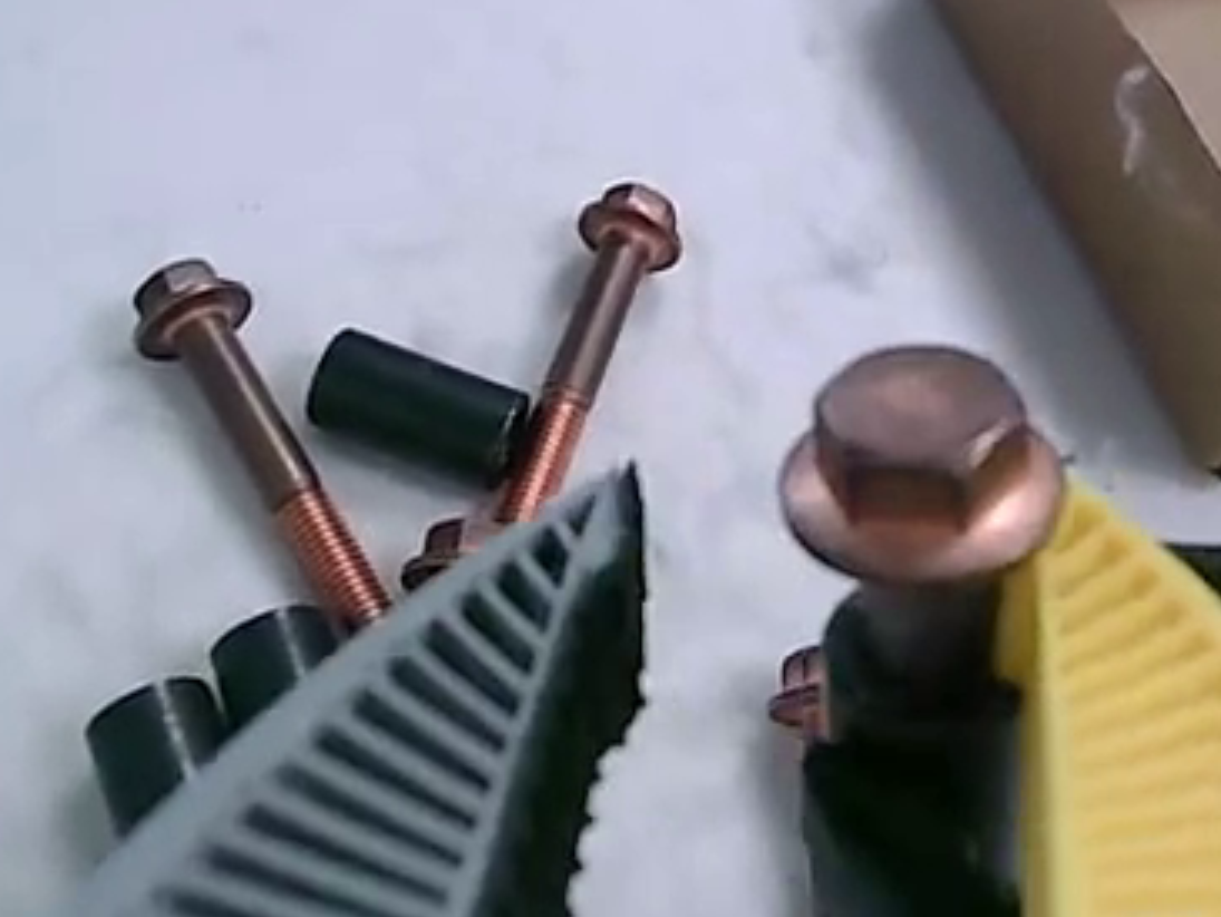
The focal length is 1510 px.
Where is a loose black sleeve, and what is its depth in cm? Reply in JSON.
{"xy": [423, 406], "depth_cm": 25.4}
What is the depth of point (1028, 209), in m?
0.322
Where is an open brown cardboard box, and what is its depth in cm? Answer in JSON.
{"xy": [1105, 195], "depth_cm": 30.2}
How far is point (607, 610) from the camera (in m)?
0.112
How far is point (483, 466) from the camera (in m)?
0.254
